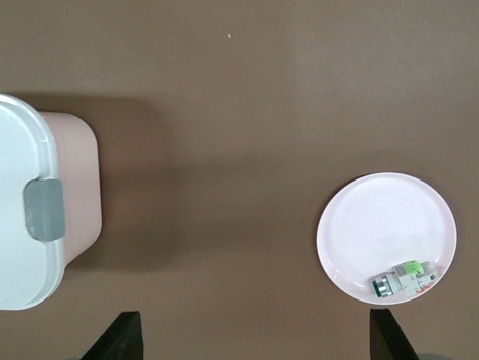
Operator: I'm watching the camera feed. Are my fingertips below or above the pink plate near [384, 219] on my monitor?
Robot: Below.
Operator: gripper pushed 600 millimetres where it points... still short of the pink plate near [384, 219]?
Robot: No.
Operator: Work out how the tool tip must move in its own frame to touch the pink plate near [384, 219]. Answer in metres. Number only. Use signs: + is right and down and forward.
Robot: (0.154, 0.043, 0.362)
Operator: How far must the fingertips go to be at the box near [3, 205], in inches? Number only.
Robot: 14.7
